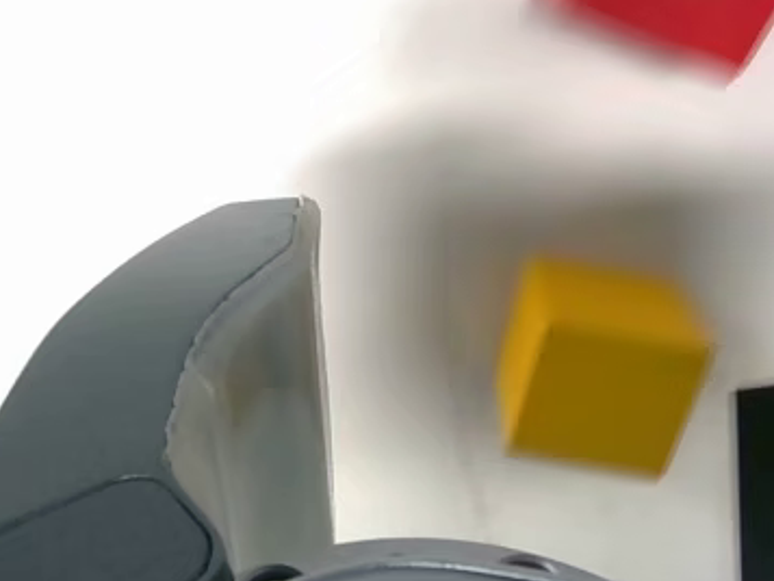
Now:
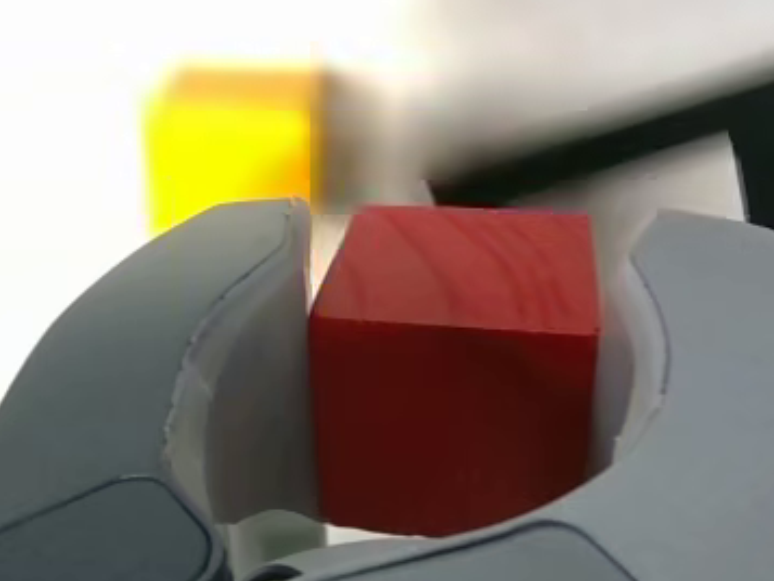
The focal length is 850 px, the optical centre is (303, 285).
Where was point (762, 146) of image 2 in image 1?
out of view
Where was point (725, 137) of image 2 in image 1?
out of view
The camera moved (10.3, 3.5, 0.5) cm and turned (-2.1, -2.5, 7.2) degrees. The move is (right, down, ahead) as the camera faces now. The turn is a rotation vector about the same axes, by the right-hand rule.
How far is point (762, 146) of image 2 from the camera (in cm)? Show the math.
Same point in image 1: out of view, so can't triangulate
Depth ≈ 22.2 cm
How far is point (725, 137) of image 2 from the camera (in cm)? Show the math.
Same point in image 1: out of view, so can't triangulate
Depth ≈ 22.2 cm
